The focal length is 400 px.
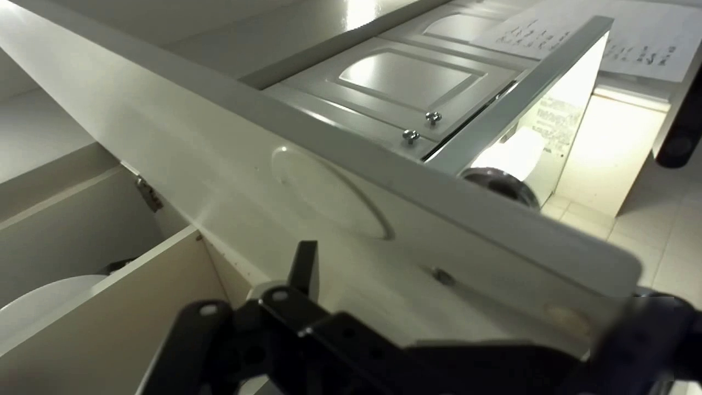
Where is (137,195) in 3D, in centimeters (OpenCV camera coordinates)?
(-43.0, -1.1, 79.9)

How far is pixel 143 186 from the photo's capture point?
710 millimetres

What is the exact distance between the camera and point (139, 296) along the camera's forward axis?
616mm

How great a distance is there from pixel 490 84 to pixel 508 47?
210 mm

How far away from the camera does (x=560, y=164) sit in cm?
99.1

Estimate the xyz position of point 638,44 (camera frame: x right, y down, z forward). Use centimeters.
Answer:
(69.1, -38.1, 98.0)

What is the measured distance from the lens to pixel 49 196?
717 millimetres

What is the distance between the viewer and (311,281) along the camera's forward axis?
0.131 meters

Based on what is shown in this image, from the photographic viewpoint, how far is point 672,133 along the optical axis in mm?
394

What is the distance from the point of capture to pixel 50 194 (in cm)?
71.6

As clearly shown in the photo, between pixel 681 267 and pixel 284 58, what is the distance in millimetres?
1009

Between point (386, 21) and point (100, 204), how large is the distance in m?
0.897

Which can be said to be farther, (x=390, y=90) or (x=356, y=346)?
(x=390, y=90)

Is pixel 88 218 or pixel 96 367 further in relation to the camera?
pixel 88 218

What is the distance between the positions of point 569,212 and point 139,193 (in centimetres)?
98.3

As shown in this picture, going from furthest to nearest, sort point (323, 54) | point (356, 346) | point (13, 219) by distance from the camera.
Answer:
1. point (323, 54)
2. point (13, 219)
3. point (356, 346)

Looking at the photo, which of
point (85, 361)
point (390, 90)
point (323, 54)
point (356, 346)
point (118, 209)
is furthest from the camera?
point (323, 54)

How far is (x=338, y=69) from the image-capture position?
3.333 feet

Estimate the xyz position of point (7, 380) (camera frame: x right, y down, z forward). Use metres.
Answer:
(-0.440, 0.228, 0.511)

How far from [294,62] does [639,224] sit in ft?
3.041

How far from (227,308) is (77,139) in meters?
0.812

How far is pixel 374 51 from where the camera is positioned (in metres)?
1.089

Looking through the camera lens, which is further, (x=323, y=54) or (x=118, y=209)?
(x=323, y=54)
